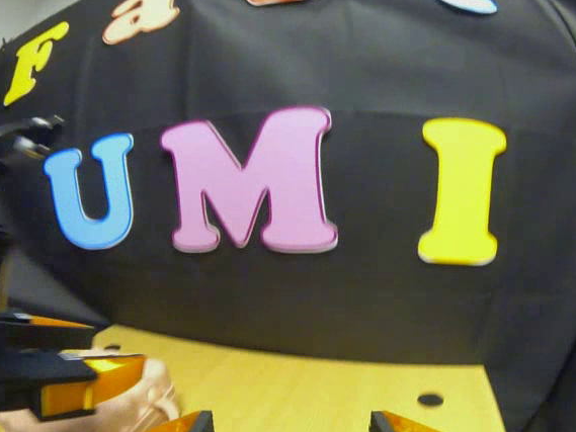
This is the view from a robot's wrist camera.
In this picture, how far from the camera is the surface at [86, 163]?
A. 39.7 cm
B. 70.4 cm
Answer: B. 70.4 cm
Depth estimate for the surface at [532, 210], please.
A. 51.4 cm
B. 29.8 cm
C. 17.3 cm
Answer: A. 51.4 cm
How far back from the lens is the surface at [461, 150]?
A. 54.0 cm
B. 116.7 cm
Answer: A. 54.0 cm
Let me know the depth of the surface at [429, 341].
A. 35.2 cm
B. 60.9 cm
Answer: B. 60.9 cm
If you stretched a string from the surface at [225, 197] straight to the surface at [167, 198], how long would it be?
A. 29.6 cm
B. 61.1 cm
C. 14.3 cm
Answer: C. 14.3 cm
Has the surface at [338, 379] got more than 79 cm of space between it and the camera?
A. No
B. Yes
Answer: A. No
